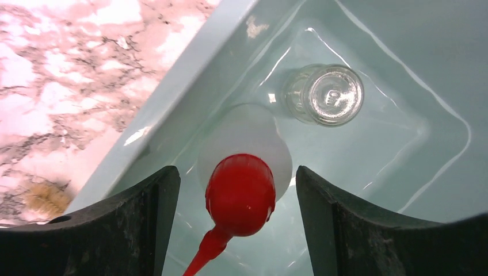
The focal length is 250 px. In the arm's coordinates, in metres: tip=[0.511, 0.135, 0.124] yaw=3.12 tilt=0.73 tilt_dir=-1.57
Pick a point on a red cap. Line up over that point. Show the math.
Red cap: at (239, 192)
Where the gripper would land: (236, 171)
Error right in the image ≈ 0.005 m
Error up in the image ≈ 0.004 m
Image right, in the arm's axes = (cos(yaw), sin(yaw)) = (cos(3.12), sin(3.12)) = (-1.000, 0.022)
Image up, in the arm's axes = (-sin(yaw), cos(yaw)) = (-0.022, -1.000)
Move = error right × image right + error up × image up = 0.005 × (-1.000, 0.022) + 0.004 × (-0.022, -1.000) = (-0.005, -0.004) m
New position = tip + move = (0.511, 0.135) + (-0.005, -0.004) = (0.506, 0.131) m
Length of the move = √((-0.005)² + (-0.004)²) = 0.006 m
Lined up already (within 0.02 m)? 0.006 < 0.02, so yes
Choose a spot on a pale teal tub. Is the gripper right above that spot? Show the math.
Pale teal tub: at (404, 156)
Where the gripper would land: (236, 171)
Error right in the image ≈ 0.158 m
Error up in the image ≈ -0.015 m (measured parallel to the ground, though from here the point appears above the landing spot)
Image right, in the arm's axes = (cos(yaw), sin(yaw)) = (cos(3.12), sin(3.12)) = (-1.000, 0.022)
Image up, in the arm's axes = (-sin(yaw), cos(yaw)) = (-0.022, -1.000)
Move = error right × image right + error up × image up = 0.158 × (-1.000, 0.022) + (-0.015) × (-0.022, -1.000) = (-0.158, 0.018) m
New position = tip + move = (0.511, 0.135) + (-0.158, 0.018) = (0.353, 0.153) m
Length of the move = √((-0.158)² + 0.018²) = 0.159 m
Lined up (within 0.02 m)? 0.159 ≥ 0.02, so no
